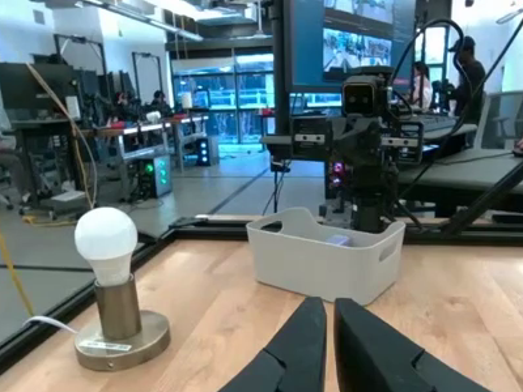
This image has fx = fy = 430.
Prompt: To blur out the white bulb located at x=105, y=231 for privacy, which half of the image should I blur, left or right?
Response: left

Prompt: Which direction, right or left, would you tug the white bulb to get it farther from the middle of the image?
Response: left

